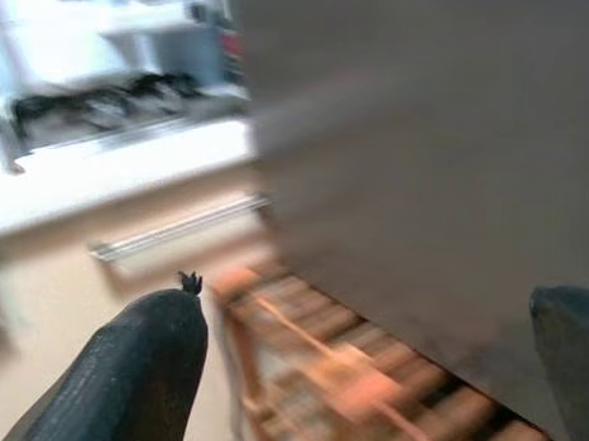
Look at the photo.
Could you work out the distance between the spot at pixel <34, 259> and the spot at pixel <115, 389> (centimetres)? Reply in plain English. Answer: roughly 49.8 cm
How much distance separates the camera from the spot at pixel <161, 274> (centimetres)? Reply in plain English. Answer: About 57.4 cm.
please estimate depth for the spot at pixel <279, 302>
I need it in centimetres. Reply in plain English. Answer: Roughly 55.2 cm from the viewpoint.
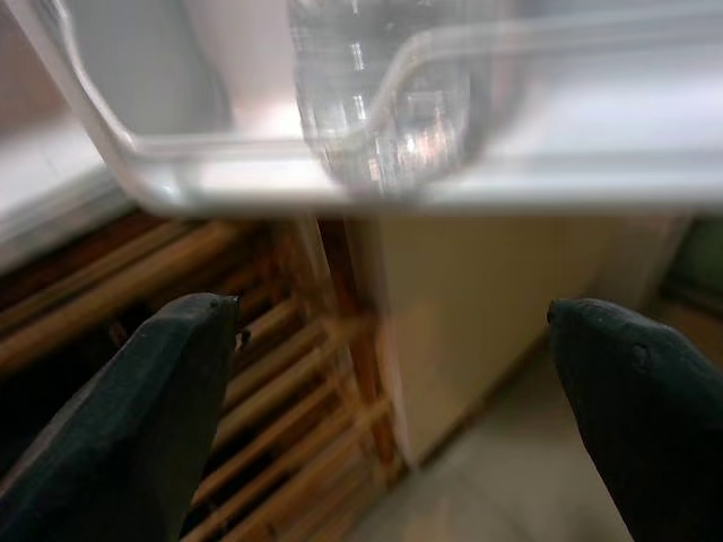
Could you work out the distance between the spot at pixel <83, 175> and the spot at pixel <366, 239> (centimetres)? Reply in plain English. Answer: roughly 21.2 cm
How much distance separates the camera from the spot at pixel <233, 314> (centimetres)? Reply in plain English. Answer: About 9.6 cm.
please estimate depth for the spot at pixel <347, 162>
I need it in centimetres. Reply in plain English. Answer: Roughly 17.9 cm from the viewpoint.
